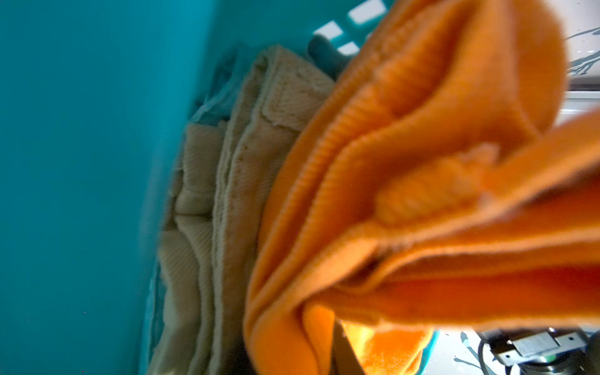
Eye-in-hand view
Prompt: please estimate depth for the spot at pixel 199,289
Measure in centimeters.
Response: ~8.1 centimeters

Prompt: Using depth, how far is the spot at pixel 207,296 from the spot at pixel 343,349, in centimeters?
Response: ~5.1 centimeters

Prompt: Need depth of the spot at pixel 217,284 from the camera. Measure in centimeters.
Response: ~7.4 centimeters

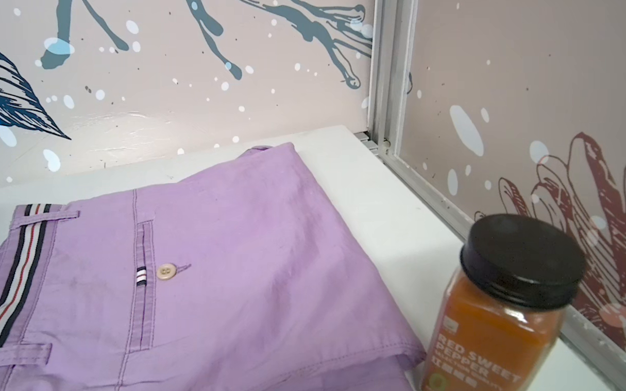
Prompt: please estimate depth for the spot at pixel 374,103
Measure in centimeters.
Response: ~55.7 centimeters

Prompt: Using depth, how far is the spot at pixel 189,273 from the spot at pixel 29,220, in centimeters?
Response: ~16.6 centimeters

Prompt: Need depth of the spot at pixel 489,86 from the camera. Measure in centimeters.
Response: ~38.3 centimeters

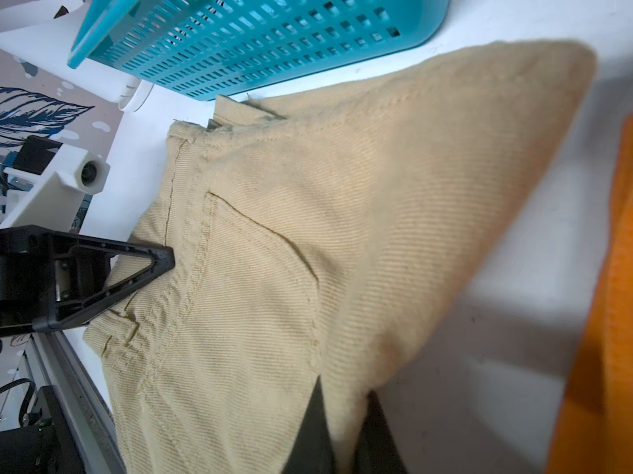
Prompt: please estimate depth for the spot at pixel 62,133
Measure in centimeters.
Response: ~54.7 centimeters

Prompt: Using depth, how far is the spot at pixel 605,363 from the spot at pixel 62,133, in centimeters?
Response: ~76.6 centimeters

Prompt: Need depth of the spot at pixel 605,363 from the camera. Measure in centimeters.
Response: ~6.7 centimeters

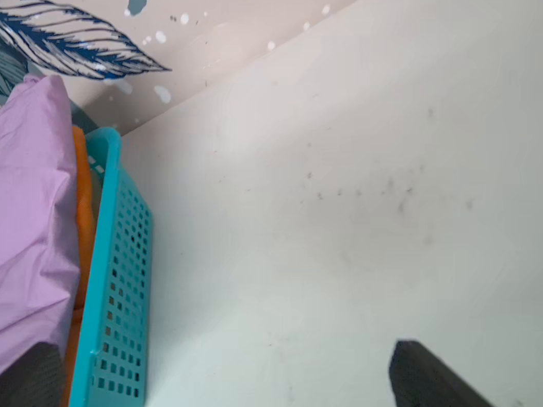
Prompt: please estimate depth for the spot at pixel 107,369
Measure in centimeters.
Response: ~24.9 centimeters

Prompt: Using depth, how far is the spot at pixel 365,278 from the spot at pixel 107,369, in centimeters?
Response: ~20.0 centimeters

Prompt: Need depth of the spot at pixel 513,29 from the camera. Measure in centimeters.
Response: ~34.4 centimeters

